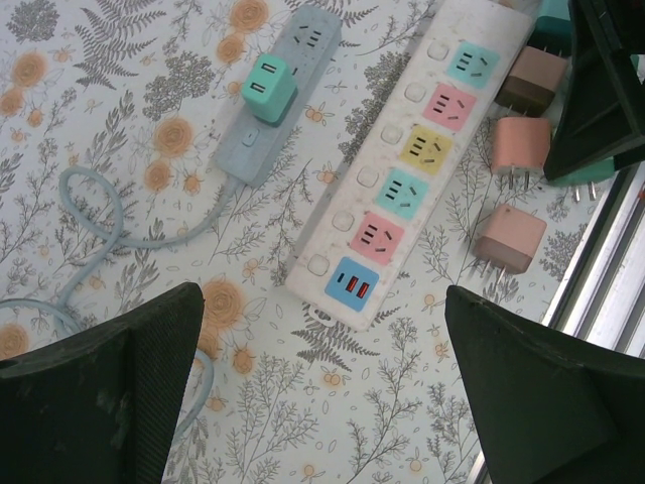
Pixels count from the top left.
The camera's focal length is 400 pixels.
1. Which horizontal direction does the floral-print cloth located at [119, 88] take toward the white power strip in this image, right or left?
right
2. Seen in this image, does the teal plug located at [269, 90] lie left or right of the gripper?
left
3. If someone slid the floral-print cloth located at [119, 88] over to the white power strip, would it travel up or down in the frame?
down
